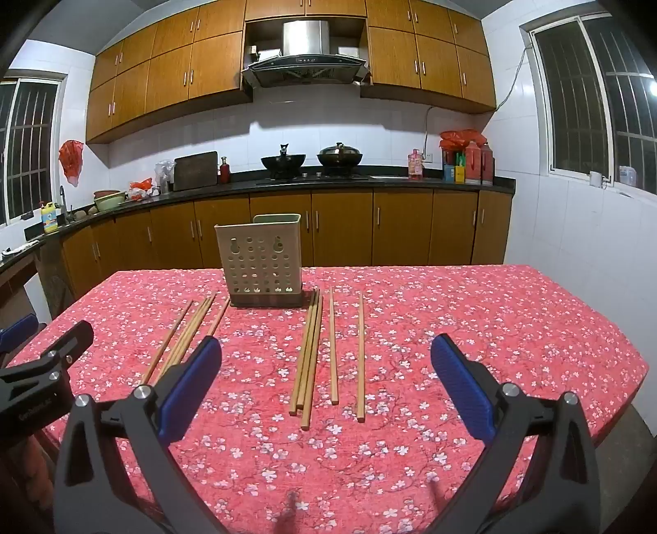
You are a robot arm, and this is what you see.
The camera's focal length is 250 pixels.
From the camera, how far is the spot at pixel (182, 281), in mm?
Somewhere near 505 mm.
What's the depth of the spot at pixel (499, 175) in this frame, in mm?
Around 1664 mm.
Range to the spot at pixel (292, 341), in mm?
331 mm, roughly.
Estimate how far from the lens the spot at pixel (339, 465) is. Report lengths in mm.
Somewhere near 166 mm.
